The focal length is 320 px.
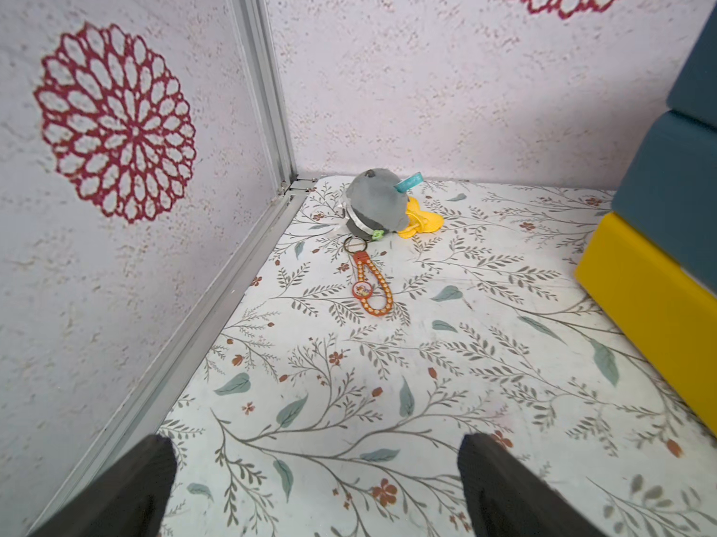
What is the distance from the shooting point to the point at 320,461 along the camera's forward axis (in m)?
0.231

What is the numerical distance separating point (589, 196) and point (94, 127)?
0.544 metres

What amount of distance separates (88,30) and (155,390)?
0.304 meters

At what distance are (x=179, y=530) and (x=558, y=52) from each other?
0.570 meters

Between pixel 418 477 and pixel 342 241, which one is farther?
pixel 342 241

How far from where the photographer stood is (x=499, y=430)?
0.242 metres

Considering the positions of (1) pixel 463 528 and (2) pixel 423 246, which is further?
(2) pixel 423 246

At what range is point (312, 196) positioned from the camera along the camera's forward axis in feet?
1.591

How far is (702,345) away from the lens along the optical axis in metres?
0.228

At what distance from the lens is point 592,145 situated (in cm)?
44.9

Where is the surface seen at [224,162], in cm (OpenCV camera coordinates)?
(-18.8, -13.9, 42.6)

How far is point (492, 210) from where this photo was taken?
0.424 meters

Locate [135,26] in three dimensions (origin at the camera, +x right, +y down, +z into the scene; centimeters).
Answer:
(-21.2, -21.6, 28.2)

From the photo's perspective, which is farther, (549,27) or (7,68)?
(549,27)

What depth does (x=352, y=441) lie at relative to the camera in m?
0.239

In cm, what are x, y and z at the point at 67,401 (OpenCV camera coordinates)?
(-26.7, 11.5, 26.3)

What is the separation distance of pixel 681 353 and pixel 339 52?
475 millimetres

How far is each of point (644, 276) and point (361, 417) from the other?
0.232 meters

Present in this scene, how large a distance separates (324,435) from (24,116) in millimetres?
314

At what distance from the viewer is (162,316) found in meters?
0.345

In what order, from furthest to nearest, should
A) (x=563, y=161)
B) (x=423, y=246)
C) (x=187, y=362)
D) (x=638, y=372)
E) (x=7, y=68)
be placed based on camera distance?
(x=563, y=161) → (x=423, y=246) → (x=187, y=362) → (x=638, y=372) → (x=7, y=68)

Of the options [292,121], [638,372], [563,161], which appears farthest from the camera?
[292,121]

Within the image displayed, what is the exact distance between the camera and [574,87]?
0.416 meters
